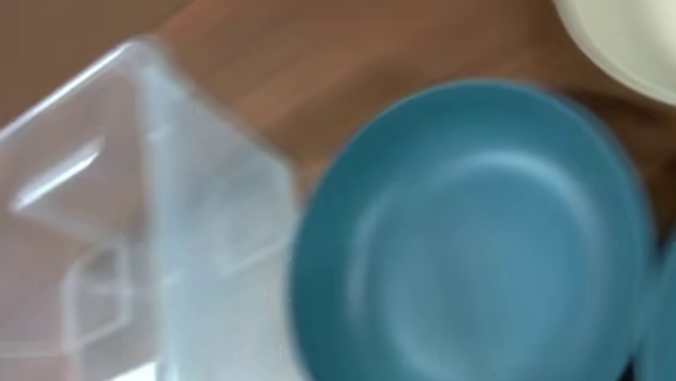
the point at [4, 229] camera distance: 0.486 metres
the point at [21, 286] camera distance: 0.520 metres
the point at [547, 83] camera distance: 0.355 metres
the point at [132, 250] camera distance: 0.512 metres
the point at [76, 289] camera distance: 0.542 metres
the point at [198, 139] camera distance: 0.349 metres
